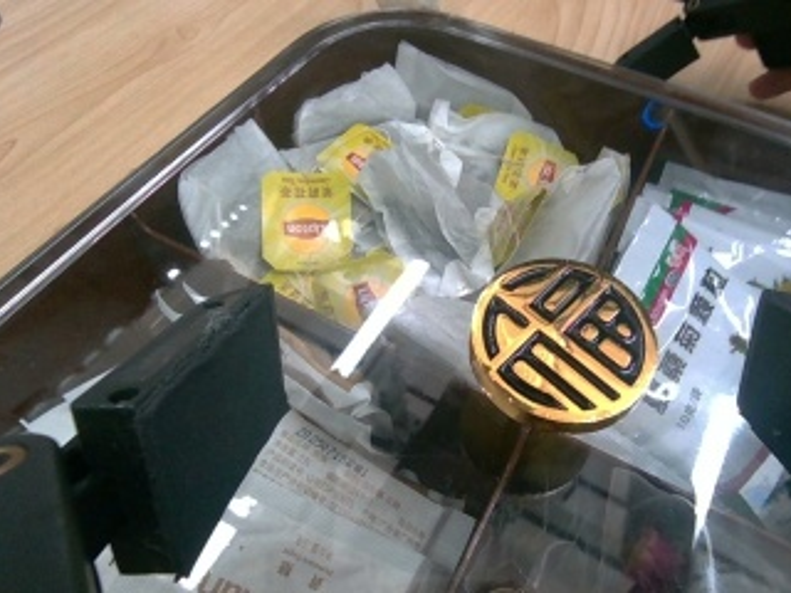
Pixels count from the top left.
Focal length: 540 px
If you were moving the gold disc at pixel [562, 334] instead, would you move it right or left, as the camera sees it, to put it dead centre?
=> left
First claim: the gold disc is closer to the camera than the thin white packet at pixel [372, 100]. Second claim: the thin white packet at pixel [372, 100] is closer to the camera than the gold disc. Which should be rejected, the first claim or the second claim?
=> the second claim
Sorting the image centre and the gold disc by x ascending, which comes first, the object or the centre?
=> the centre
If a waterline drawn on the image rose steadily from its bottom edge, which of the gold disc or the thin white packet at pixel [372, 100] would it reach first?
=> the gold disc
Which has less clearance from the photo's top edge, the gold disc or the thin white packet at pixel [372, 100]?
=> the thin white packet
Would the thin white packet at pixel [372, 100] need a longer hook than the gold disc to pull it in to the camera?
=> yes
